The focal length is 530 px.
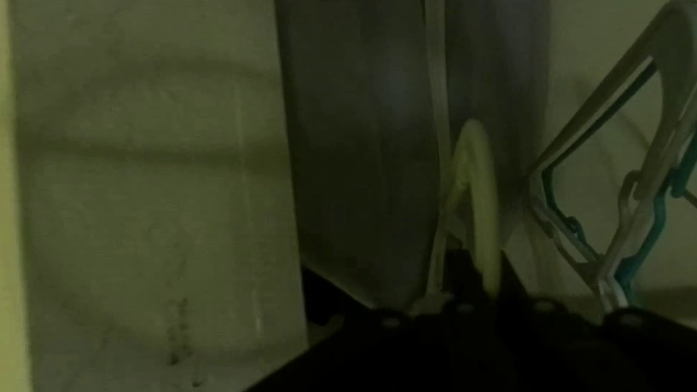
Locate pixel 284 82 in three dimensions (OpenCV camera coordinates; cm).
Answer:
(-3.7, -6.6, 31.4)

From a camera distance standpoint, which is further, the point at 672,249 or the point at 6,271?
the point at 672,249

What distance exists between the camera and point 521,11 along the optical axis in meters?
0.63

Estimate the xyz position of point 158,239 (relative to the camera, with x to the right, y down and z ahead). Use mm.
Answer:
(-75, 17, 216)

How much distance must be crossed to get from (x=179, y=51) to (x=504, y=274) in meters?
0.17

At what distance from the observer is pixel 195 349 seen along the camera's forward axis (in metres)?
0.22

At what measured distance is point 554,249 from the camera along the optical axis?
2.098 ft

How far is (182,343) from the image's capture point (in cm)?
21.5

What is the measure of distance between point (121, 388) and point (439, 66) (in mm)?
399

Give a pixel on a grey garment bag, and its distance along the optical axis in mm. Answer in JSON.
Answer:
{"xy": [365, 101], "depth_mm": 395}

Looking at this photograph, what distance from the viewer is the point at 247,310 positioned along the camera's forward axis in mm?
235

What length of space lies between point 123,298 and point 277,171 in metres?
0.09

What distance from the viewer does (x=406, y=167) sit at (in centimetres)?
44.0

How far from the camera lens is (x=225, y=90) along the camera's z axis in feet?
0.82

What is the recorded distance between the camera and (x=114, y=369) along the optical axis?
0.641ft

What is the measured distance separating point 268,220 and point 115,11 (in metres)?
0.10

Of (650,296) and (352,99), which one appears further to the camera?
(650,296)
